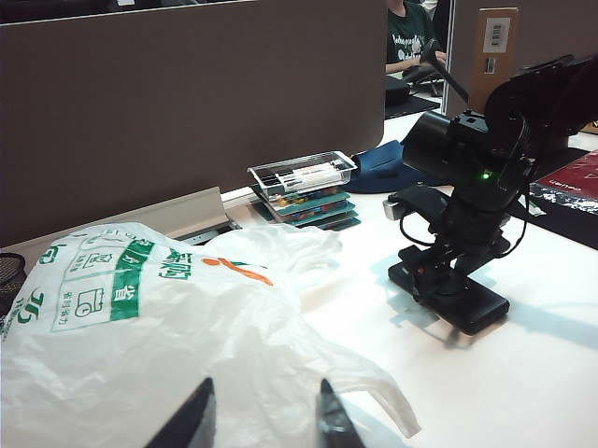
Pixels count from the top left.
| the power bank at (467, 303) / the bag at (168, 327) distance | 340 mm |
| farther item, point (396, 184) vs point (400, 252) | point (396, 184) |
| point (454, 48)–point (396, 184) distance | 415 mm |
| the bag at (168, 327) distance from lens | 334 mm |
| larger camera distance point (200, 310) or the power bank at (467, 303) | the power bank at (467, 303) |
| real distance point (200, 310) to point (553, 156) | 840 mm |
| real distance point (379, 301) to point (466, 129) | 237 mm |
